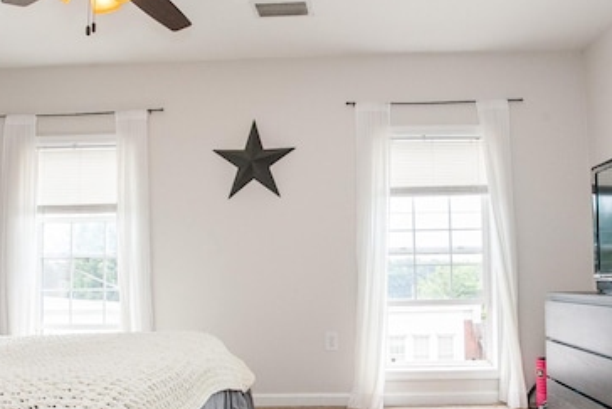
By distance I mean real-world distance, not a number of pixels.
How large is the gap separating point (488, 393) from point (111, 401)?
9.27 feet

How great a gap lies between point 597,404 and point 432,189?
1.85 meters

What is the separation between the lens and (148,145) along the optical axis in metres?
3.94

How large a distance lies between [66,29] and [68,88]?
2.20ft

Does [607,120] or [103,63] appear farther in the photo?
[103,63]

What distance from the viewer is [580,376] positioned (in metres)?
2.44

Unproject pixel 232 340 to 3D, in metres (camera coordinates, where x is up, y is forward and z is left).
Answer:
(-0.99, 3.64, 0.51)

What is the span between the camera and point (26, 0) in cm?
251

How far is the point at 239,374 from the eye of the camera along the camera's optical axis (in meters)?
2.71

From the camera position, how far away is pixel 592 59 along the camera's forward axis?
353 centimetres

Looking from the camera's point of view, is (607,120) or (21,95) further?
(21,95)

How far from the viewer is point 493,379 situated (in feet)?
11.1

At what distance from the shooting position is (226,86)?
12.9 ft

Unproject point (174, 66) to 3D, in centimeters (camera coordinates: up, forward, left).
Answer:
(100, 403, 95)

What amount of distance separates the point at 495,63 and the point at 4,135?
3648mm

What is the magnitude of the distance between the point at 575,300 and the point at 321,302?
1716 millimetres

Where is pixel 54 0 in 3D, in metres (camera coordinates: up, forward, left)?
(1.14, 3.21, 1.41)

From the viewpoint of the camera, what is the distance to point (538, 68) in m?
3.67

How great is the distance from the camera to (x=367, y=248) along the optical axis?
139 inches

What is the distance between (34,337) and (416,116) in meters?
2.74
